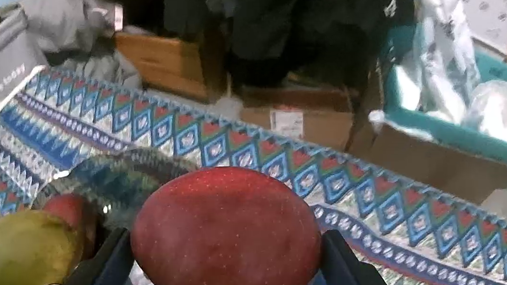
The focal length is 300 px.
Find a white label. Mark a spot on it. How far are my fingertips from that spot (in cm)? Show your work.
Where the fingertips would meet: pixel (227, 238), depth ≈ 12.9 cm
White label: pixel (284, 123), depth ≈ 66.3 cm
Forward = object depth − fingertip depth = 66.3 − 12.9 = 53.4 cm
Right of the fingertips ≈ 13.4 cm
Down from the fingertips ≈ -11.4 cm
Total distance = √(forward² + right² + down²) = √(53.4² + 13.4² + (-11.4)²) = 56.2 cm
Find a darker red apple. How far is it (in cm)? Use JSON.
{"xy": [228, 243], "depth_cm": 9.0}
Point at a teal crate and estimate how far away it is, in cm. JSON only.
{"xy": [461, 138], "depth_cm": 35.2}
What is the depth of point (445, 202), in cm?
24.3
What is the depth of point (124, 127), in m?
0.37
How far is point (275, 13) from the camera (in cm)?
45.9
